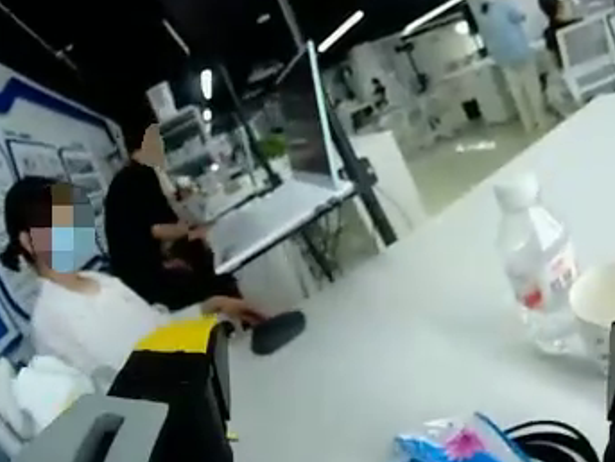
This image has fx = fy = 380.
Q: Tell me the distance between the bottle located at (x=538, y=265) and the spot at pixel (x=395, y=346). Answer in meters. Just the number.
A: 0.234
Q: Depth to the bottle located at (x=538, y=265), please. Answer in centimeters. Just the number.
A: 24.7
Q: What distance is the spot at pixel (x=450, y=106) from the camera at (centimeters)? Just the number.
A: 457.1
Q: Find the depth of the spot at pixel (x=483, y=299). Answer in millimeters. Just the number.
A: 420
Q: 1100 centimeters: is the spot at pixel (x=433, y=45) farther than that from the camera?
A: no
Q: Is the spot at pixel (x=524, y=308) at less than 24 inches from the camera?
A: yes
